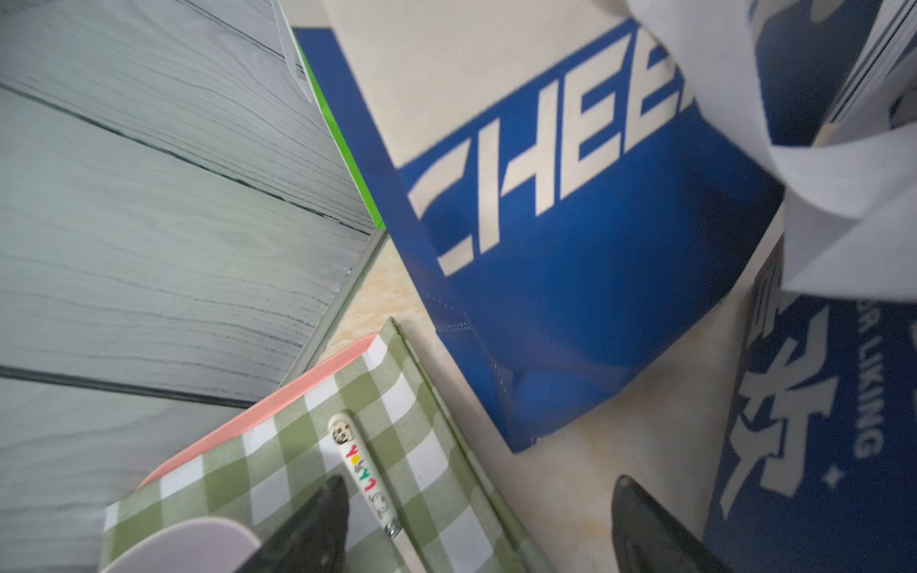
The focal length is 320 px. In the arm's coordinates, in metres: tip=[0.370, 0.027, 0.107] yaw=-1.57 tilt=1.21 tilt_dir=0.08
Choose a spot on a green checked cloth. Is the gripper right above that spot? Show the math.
Green checked cloth: at (277, 471)
Spot straight below the gripper: (506, 536)
Error right in the picture ≈ -0.137 m
Error up in the picture ≈ 0.034 m
Picture right, in the arm's axes = (cos(yaw), sin(yaw)) = (cos(-1.57), sin(-1.57)) = (0.001, -1.000)
Picture up, in the arm's axes = (-sin(yaw), cos(yaw)) = (1.000, 0.001)
Move = error right × picture right + error up × picture up = -0.137 × (0.001, -1.000) + 0.034 × (1.000, 0.001) = (0.034, 0.137) m
Target = tip + move = (0.370, 0.027) + (0.034, 0.137) = (0.404, 0.164) m
Distance to move = √(0.034² + 0.137²) = 0.141 m
Lined up (within 0.02 m)? 0.141 ≥ 0.02, so no
